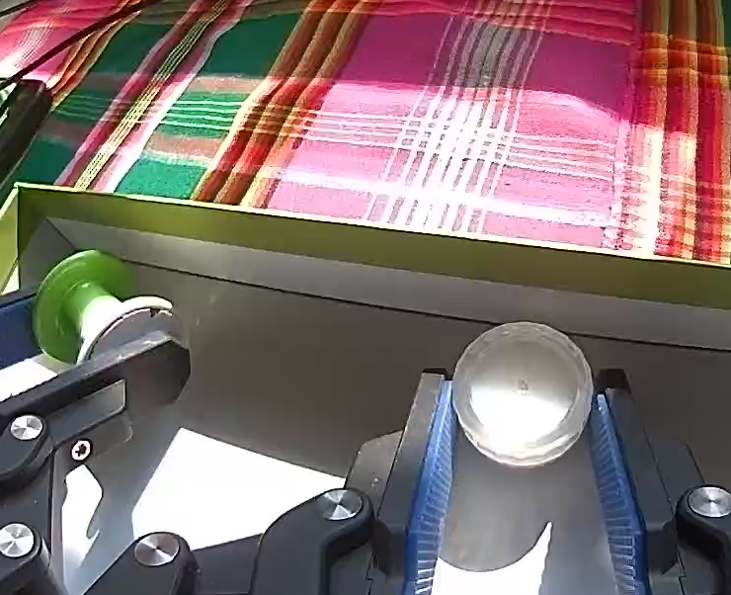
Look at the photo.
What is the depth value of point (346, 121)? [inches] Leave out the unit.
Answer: 7.3
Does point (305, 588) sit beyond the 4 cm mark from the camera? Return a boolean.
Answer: true
